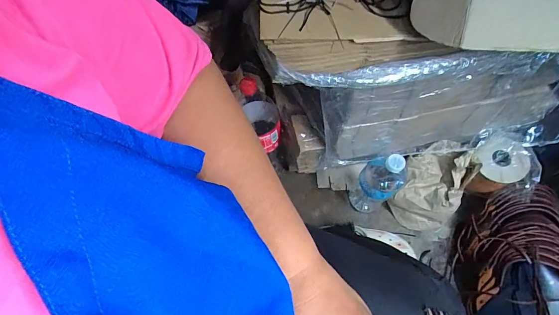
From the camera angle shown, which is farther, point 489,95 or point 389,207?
point 389,207

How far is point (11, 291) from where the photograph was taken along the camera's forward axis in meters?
0.112

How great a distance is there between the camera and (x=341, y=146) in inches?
22.32

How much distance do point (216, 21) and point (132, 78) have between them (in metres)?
0.412

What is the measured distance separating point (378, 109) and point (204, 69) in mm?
306

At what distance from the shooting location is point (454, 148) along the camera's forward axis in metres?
0.656

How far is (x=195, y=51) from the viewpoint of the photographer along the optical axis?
26.5 centimetres

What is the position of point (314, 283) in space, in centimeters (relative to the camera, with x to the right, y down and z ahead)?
(2.6, 9.4, 23.8)

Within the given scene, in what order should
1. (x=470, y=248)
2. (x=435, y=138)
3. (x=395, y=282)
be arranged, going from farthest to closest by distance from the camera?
(x=470, y=248), (x=435, y=138), (x=395, y=282)

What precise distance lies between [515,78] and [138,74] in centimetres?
51.2

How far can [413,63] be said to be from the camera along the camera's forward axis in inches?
16.72

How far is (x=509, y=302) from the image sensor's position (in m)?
0.623

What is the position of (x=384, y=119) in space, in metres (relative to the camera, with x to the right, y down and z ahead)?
(0.170, -0.061, 0.520)

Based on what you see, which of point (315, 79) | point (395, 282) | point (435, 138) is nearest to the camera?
point (395, 282)

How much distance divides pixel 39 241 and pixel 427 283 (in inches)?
12.05

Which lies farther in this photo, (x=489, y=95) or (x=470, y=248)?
(x=470, y=248)

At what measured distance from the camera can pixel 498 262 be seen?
637 millimetres

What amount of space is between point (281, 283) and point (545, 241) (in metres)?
0.666

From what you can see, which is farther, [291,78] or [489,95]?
[489,95]

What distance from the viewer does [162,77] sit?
0.236 m

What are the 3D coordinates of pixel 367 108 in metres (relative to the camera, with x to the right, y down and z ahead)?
(0.133, -0.074, 0.483)

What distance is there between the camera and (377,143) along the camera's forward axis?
0.571 m

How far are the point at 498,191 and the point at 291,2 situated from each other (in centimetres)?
59.0
